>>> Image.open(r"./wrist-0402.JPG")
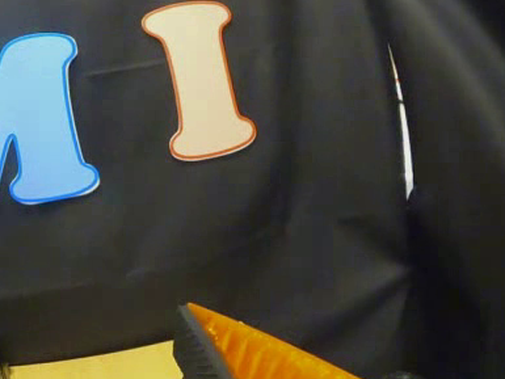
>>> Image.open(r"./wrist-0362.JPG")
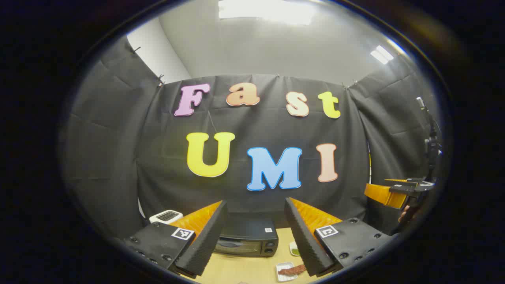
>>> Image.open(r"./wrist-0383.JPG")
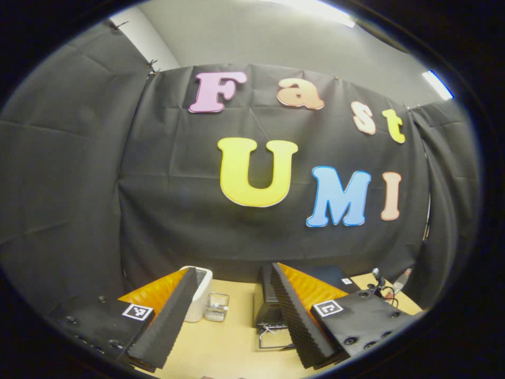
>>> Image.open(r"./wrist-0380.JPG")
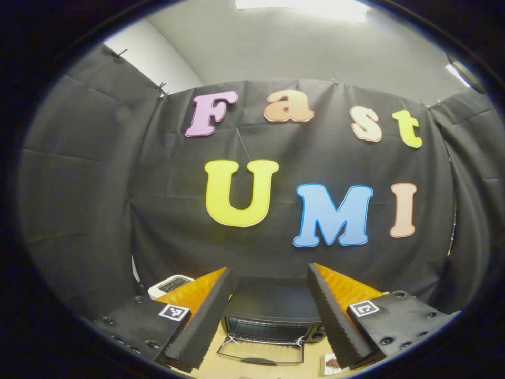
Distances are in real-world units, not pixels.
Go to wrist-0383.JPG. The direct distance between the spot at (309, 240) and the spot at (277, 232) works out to 16 cm.
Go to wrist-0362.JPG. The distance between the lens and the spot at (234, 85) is 91 cm.
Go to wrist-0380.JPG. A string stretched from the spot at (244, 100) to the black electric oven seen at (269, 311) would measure 106 cm.
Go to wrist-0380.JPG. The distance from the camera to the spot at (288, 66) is 157 cm.
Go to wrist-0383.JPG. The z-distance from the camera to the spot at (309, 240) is 73 cm.
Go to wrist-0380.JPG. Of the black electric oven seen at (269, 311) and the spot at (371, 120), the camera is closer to the black electric oven seen at (269, 311).
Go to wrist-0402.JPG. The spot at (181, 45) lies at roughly 63 cm from the camera.
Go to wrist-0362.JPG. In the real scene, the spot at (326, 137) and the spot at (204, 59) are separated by 243 cm, point to point.
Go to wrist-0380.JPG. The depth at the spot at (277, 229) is 69 cm.
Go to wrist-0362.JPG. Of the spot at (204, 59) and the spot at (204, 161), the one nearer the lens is the spot at (204, 161).
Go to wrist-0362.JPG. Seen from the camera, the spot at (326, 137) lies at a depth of 82 cm.
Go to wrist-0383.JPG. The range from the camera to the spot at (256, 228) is 71 cm.
